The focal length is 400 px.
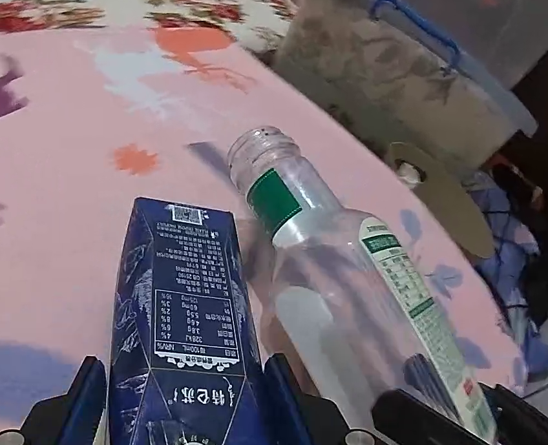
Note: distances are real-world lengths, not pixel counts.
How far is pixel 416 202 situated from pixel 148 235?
353 millimetres

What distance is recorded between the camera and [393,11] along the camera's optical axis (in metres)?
0.529

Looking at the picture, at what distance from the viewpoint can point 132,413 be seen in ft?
0.276

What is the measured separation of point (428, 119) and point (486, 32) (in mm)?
203

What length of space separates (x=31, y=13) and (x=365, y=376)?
68.3 centimetres

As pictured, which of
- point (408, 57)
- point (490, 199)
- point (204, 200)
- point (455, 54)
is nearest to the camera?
point (204, 200)

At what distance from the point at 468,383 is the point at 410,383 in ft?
0.117

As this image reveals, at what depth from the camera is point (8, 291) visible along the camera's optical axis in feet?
0.480

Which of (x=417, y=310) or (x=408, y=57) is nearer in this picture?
(x=417, y=310)

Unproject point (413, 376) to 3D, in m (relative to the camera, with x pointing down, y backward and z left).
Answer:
(0.058, -0.143, -0.058)

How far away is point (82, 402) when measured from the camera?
0.264 ft

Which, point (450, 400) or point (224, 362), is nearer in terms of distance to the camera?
point (224, 362)

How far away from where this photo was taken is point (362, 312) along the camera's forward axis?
153mm

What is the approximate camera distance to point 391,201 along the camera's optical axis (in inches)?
15.72

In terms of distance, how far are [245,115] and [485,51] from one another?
1.603ft

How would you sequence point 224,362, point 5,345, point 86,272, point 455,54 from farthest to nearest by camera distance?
point 455,54 → point 86,272 → point 5,345 → point 224,362

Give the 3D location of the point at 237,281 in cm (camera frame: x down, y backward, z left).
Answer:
(2.0, -13.4, 1.2)

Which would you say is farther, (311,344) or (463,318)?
(463,318)

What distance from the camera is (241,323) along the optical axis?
0.119 m

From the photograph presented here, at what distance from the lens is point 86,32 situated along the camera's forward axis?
390 mm

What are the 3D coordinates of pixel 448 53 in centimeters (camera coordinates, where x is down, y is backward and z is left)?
(-25.3, -51.8, -27.1)

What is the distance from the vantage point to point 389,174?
436 mm

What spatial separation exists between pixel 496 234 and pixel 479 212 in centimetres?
31.0
